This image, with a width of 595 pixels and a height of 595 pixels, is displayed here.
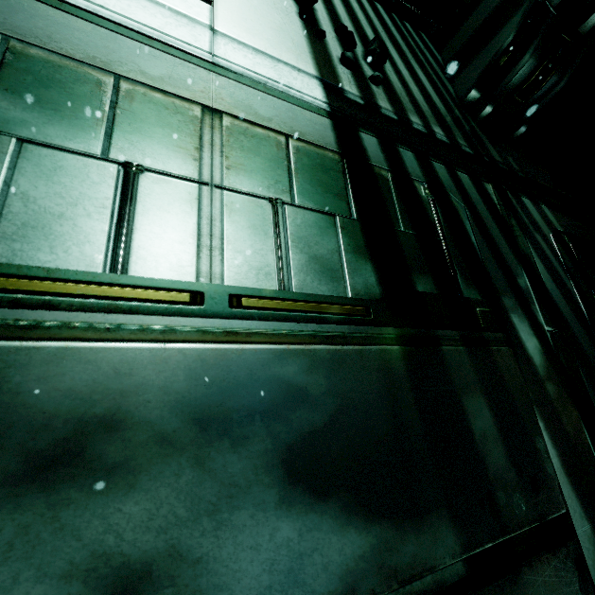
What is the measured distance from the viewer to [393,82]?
71.1 inches

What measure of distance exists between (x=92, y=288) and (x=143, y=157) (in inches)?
17.1

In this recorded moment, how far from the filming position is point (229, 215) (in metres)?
0.95

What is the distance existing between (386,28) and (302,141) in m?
1.55

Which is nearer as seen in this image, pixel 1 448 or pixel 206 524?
pixel 1 448

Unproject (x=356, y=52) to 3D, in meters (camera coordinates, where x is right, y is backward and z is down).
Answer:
(0.33, -1.73, -1.39)

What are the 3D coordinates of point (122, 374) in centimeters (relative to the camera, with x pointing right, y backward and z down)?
(-38, -66, 17)

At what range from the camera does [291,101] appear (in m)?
1.30

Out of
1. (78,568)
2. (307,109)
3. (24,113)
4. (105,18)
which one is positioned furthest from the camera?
(307,109)

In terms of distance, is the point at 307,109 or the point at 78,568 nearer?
the point at 78,568

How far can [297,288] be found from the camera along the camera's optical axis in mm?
965

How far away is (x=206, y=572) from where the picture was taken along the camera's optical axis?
60 cm

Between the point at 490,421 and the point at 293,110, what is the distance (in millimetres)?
1461

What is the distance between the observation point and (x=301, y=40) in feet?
4.96

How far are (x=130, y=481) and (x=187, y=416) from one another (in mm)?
154

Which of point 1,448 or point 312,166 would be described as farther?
point 312,166

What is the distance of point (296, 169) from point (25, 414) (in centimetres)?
106

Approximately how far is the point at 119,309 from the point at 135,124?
59 centimetres

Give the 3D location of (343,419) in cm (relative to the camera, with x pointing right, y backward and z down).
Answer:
(13, -86, 35)

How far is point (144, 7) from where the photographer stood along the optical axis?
1108 mm

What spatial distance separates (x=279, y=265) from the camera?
97 cm

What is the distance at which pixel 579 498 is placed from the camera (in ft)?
3.97

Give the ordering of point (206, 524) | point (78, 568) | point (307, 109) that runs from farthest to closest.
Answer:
point (307, 109), point (206, 524), point (78, 568)
